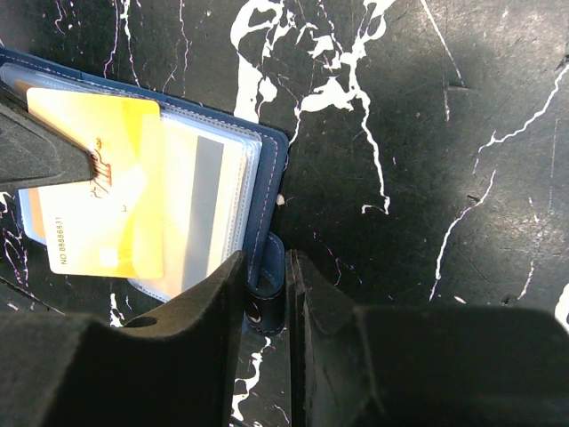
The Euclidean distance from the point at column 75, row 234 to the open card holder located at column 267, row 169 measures 98 millimetres.
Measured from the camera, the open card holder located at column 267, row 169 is 138 millimetres away.
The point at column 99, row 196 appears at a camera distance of 156 millimetres.
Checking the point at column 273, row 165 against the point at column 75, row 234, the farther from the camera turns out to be the point at column 75, row 234.
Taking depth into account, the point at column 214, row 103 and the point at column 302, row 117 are 38 millimetres apart.
